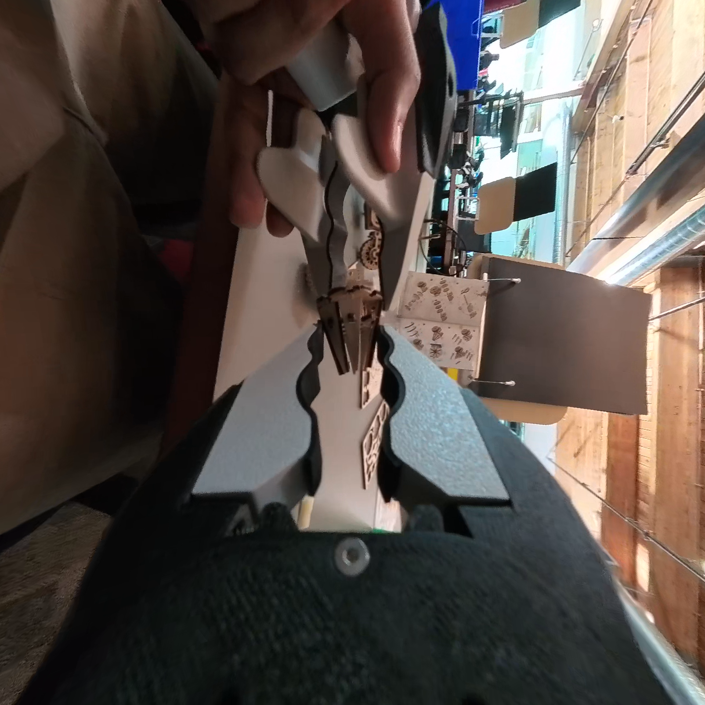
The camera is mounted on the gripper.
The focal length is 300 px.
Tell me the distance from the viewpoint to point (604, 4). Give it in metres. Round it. 4.75 metres, roughly.
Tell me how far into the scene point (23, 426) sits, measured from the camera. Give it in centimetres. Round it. Its depth is about 15 centimetres.
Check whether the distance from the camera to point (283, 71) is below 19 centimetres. yes
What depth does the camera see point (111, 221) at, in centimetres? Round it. I'd estimate 18 centimetres.
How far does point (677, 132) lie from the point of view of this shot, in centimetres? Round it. About 375 centimetres from the camera.
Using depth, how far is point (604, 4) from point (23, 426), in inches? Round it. Somewhere around 331 inches.
